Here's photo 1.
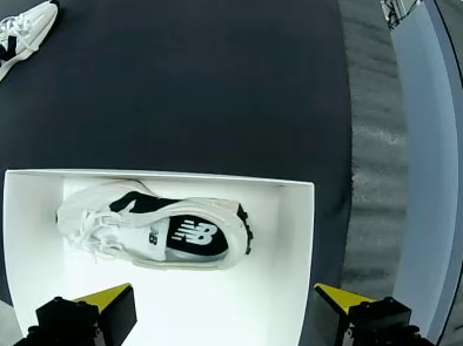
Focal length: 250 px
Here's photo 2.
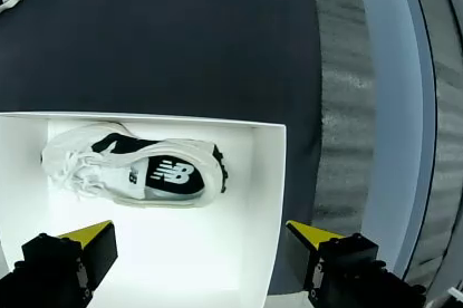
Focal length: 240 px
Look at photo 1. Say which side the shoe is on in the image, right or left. Left.
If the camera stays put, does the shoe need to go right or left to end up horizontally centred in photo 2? Right.
